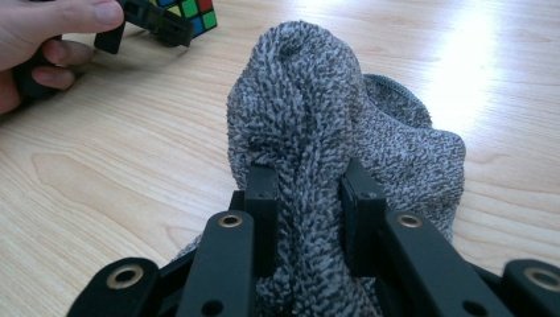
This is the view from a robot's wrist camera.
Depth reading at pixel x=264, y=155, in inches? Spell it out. three inches
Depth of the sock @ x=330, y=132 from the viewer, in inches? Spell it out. three inches
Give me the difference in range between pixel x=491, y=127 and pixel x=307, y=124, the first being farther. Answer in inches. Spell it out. four inches
